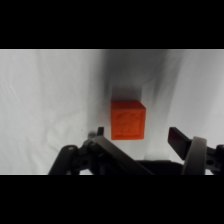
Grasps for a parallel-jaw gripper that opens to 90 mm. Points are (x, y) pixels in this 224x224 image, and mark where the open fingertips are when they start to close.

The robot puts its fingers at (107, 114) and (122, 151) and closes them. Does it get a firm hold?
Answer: No

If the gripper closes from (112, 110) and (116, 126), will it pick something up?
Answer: No

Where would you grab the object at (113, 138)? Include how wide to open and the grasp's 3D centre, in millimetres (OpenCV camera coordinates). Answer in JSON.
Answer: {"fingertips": [[104, 118], [146, 118]], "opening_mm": 77, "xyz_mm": [25, 9, 223]}

